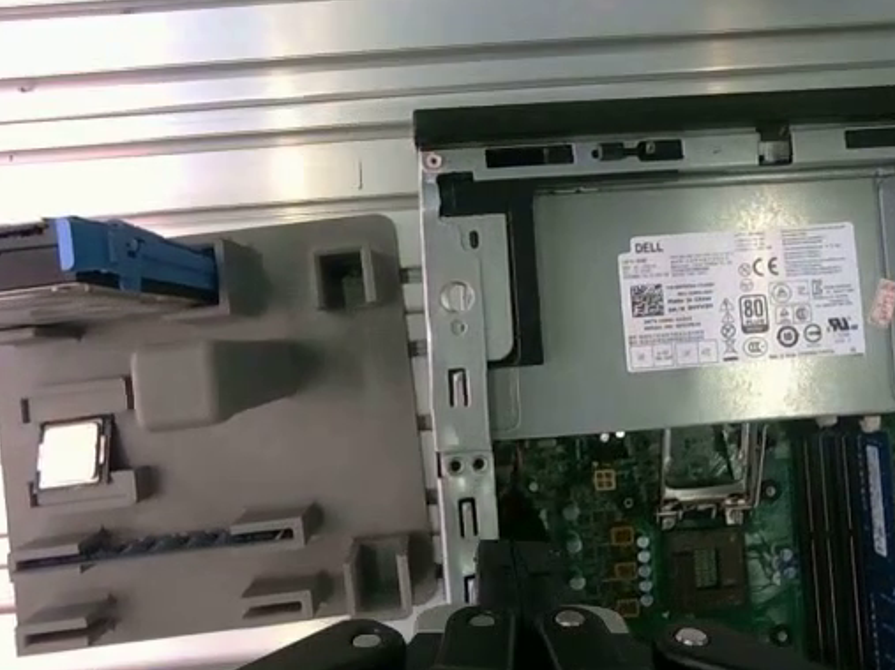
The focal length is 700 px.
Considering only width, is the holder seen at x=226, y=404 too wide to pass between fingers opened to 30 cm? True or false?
False.
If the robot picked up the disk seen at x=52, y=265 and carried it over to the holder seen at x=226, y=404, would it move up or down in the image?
Down.
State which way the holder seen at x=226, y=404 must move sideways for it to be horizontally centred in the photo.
Right.
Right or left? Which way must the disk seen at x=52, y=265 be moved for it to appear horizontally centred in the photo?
Right.
